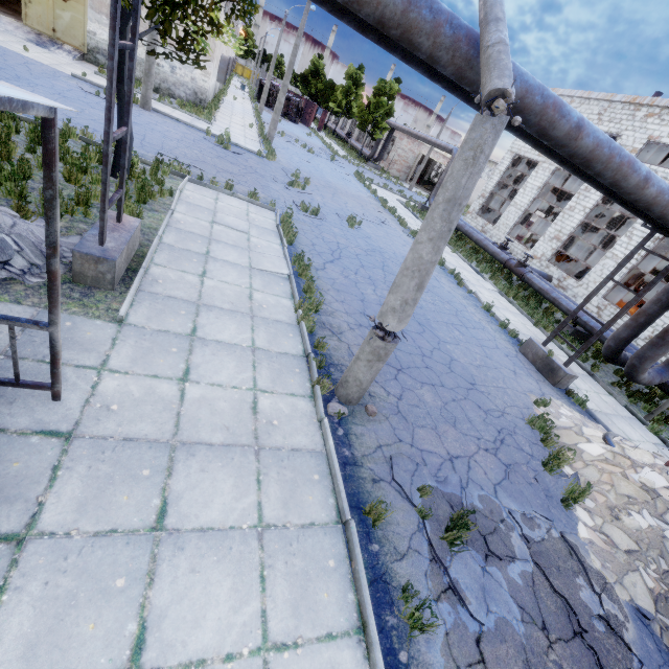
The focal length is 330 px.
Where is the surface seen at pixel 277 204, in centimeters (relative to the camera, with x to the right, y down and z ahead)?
(-225, -513, 1319)

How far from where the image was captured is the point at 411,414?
630cm

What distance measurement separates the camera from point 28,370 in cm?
392

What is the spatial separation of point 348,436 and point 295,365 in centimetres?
160

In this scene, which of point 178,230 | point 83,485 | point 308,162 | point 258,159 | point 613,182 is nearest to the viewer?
point 83,485

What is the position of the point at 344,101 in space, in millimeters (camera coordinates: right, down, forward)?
(1508, -35309, 50781)

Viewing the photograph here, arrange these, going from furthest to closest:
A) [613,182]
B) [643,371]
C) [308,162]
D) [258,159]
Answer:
[308,162] → [258,159] → [643,371] → [613,182]

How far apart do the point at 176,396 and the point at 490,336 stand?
34.1 feet

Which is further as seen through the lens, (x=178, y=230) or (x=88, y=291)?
(x=178, y=230)

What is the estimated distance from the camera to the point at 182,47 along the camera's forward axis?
7.89 m

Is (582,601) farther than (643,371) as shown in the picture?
No

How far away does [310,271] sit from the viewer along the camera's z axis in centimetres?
951

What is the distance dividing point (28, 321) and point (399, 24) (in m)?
5.46

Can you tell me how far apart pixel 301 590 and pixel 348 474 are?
1.54 meters

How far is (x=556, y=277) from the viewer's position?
21.5 metres

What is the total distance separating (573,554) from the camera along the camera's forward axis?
17.2 ft

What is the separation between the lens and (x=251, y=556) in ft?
11.1

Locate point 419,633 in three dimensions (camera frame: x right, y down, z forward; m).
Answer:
(0.89, 3.11, 3.48)

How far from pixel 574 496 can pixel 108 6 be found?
2922 cm

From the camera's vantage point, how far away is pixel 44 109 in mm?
2137

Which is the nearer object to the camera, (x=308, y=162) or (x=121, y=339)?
(x=121, y=339)

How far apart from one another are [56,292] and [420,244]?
4.08 m

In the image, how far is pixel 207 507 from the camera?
3.57 metres
